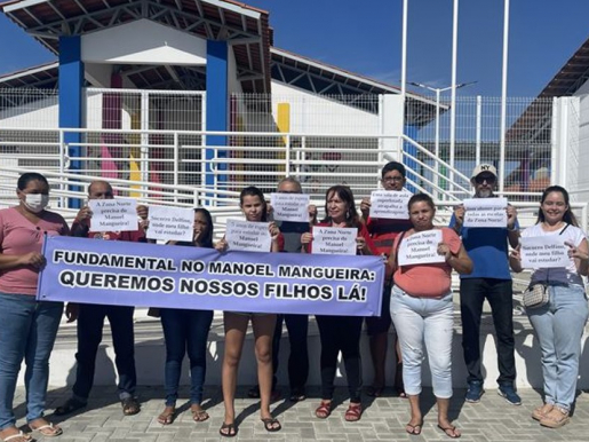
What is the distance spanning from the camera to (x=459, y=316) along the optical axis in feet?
21.2

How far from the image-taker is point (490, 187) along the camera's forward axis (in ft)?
15.6

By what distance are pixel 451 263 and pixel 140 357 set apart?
313 cm

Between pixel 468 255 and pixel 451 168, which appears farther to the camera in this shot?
pixel 451 168

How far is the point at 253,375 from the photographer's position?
5.34m

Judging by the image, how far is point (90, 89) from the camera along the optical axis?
12.8 metres

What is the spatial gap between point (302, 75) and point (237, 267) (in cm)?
1846

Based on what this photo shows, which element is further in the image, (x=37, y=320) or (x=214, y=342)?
(x=214, y=342)

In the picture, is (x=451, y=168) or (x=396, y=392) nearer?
(x=396, y=392)

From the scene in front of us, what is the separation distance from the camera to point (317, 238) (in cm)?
443

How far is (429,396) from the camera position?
5.16m

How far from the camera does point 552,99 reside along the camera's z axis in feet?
36.6

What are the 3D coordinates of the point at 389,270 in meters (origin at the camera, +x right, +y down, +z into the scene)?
(0.78, 0.41, 4.48)

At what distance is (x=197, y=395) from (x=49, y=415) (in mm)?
1269

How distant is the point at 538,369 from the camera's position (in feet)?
17.7

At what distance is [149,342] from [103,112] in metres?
9.26

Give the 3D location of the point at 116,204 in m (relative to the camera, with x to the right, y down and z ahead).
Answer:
(-1.44, -0.13, 4.34)

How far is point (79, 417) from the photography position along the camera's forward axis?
4.49 metres

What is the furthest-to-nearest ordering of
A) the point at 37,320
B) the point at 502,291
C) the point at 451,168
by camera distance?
the point at 451,168 > the point at 502,291 > the point at 37,320

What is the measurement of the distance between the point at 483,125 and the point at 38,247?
9.97m

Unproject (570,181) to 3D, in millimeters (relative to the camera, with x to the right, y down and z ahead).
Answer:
(5882, -842, 11699)

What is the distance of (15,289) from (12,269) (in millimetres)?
142

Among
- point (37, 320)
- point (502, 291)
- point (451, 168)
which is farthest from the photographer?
point (451, 168)
